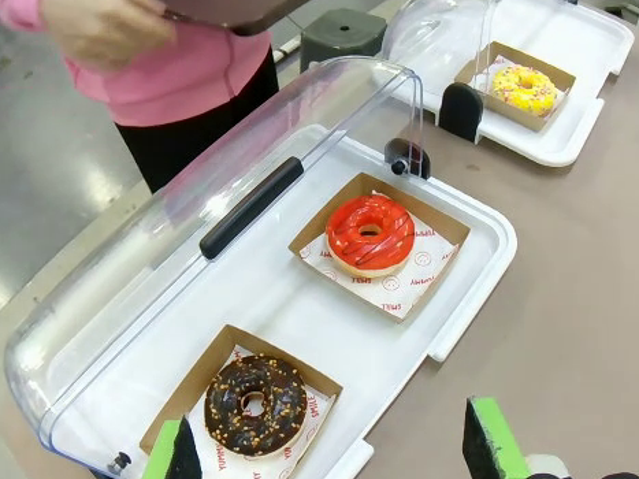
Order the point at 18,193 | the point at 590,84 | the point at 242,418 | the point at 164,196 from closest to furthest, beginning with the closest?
the point at 164,196 → the point at 242,418 → the point at 590,84 → the point at 18,193

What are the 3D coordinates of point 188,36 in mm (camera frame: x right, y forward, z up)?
(-177, 620, 277)

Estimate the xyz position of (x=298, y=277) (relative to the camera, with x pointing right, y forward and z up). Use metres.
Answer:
(-0.021, 0.514, -0.039)

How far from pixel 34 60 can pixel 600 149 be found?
10.489 ft

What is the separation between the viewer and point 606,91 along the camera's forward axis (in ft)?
2.173

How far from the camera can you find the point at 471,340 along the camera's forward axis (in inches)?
18.20

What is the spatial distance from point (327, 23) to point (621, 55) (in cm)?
122.3

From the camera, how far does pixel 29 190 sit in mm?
1991

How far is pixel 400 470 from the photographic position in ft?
1.306

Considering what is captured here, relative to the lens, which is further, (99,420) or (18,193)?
(18,193)

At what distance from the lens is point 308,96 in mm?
409

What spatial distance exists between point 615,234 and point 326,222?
0.343 meters

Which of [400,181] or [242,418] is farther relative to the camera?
[400,181]

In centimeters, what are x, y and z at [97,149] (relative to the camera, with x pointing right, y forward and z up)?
(-100.8, 208.8, 41.9)

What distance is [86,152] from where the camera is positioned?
6.851 ft

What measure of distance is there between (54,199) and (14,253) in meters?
0.301

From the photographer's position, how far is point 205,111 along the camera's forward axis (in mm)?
731

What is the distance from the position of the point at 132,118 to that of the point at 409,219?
446mm

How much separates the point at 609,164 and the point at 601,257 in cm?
15.7

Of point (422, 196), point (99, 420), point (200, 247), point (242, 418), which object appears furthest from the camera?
point (422, 196)

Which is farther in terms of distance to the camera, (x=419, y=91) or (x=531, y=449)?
(x=419, y=91)

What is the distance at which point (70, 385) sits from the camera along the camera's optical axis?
10.92 inches

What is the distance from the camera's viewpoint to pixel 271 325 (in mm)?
484
